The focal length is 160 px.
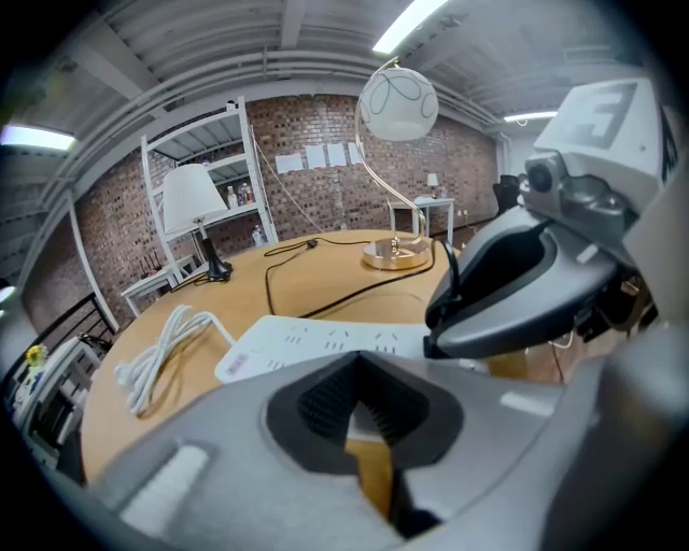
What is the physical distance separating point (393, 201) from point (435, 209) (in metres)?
0.905

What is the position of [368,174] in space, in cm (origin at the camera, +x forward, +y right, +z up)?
(188.0, 25.4, 127.4)

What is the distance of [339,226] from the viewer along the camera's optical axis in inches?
78.57

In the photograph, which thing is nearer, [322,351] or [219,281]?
[322,351]

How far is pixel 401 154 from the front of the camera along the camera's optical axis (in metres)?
1.926

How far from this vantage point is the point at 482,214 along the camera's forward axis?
3111 millimetres

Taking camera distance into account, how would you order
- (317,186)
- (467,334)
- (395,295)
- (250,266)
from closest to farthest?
(467,334)
(395,295)
(250,266)
(317,186)

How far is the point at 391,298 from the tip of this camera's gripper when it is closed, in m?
0.116

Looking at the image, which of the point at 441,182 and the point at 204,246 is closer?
the point at 204,246

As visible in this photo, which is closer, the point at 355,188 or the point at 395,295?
the point at 395,295

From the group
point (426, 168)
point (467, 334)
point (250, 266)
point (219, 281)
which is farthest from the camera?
point (426, 168)

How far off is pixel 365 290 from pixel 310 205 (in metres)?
1.797

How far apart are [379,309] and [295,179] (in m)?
1.887

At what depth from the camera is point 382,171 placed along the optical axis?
193.4 centimetres

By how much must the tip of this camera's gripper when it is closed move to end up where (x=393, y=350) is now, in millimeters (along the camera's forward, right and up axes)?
(1, 25, -4)

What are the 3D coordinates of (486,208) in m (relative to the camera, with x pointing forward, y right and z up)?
(3.090, 3.360, 1.605)

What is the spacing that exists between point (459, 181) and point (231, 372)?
374.6 cm

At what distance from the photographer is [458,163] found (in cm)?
233.6

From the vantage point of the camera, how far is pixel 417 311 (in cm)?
18.0

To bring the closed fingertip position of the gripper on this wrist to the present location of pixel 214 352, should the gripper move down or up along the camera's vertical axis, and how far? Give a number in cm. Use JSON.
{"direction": "down", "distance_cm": 4.8}

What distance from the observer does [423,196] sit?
2.188 m

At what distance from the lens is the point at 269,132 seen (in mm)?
1295

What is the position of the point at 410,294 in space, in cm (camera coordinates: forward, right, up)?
(21.4, 8.5, -2.9)

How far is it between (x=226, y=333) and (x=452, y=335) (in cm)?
25.4

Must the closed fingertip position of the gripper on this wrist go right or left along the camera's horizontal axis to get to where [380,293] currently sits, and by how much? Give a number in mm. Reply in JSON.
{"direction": "right", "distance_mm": 38}

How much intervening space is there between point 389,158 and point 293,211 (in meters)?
1.469

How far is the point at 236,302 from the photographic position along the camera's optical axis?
10.68 inches
